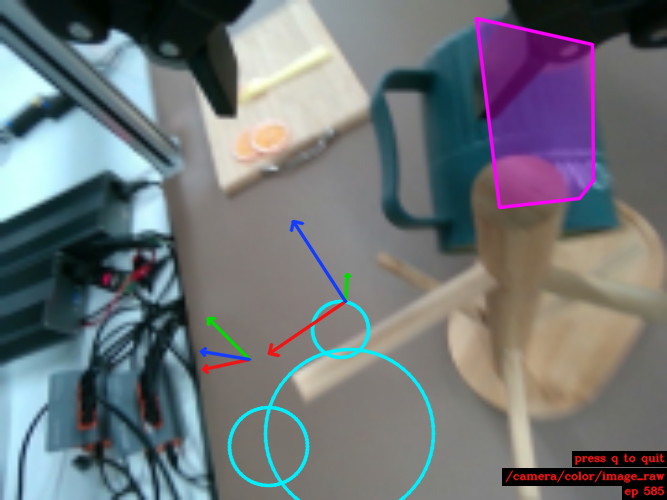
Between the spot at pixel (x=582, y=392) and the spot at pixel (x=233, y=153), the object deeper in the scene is the spot at pixel (x=233, y=153).
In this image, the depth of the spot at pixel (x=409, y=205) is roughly 46.0 cm.
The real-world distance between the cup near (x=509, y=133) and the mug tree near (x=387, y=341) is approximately 9.9 cm.
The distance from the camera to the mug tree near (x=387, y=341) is 13.4 cm.
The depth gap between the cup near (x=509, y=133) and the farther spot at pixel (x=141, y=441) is 25.8 cm.
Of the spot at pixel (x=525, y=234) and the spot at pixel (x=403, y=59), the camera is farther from the spot at pixel (x=403, y=59).
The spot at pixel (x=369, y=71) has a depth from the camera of 57.7 cm.
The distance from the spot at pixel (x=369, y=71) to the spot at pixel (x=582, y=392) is 47.1 cm.
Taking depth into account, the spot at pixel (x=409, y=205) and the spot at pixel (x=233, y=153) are 26.9 cm apart.
